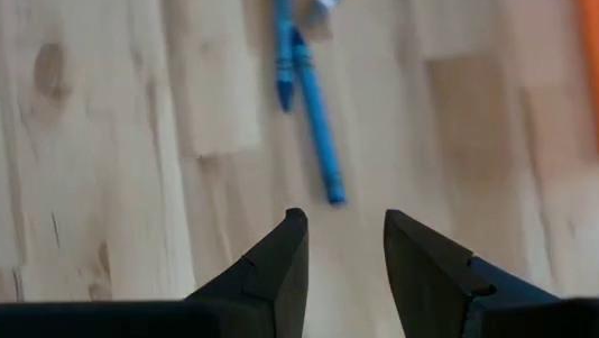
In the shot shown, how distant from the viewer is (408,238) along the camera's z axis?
0.08 meters

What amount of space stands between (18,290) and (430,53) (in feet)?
0.81

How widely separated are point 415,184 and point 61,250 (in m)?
0.19

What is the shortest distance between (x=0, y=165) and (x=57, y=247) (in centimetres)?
5.5

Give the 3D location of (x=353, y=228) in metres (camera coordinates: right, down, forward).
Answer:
(0.028, 0.030, 0.182)

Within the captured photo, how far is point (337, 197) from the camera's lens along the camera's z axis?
0.18m

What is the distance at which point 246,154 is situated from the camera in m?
0.19

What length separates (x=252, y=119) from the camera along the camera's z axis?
18.9 centimetres

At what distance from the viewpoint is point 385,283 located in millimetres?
180

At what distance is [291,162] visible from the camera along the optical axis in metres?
0.19

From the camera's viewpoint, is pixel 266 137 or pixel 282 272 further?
pixel 266 137

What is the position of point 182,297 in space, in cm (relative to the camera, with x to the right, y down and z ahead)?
(-6.0, 6.6, 19.0)

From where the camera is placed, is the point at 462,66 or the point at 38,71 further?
the point at 38,71

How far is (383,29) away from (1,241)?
23.0 centimetres

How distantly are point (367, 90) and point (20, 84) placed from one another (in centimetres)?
18.7

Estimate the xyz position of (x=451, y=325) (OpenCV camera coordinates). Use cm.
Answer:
(2.7, 2.8, 6.4)

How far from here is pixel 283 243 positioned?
0.08m

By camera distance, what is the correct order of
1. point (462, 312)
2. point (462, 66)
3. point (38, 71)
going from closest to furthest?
point (462, 312) < point (462, 66) < point (38, 71)

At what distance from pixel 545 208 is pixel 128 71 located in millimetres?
225

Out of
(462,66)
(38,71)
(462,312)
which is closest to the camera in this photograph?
(462,312)

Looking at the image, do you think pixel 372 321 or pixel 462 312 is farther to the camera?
pixel 372 321

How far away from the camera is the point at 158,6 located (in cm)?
19.6

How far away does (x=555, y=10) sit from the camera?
0.572ft
